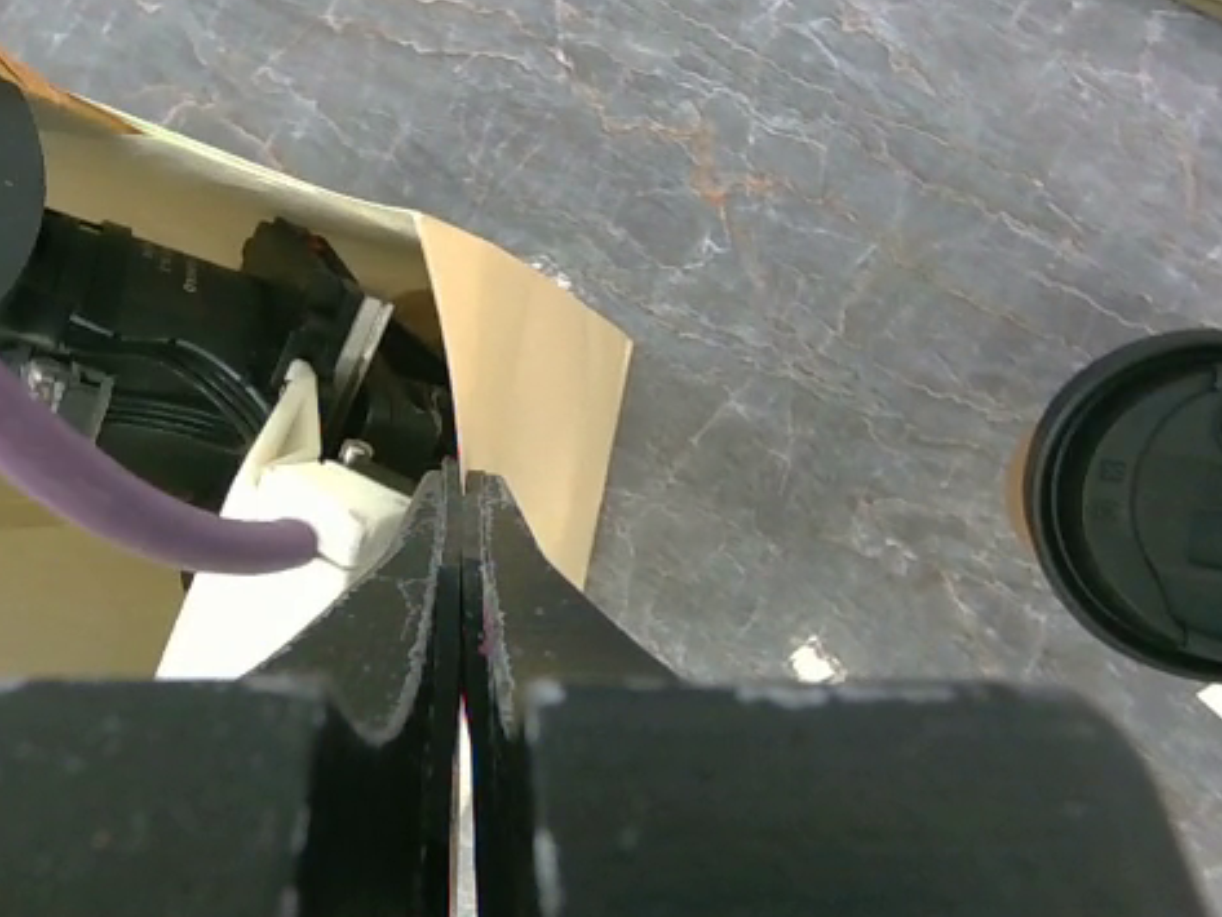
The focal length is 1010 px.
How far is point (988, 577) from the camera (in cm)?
35.2
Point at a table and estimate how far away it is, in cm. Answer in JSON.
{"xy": [691, 68], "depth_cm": 39.9}
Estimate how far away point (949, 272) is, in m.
0.366
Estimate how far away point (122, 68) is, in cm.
46.9
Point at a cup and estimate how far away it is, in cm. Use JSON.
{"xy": [1181, 494], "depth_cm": 24.6}
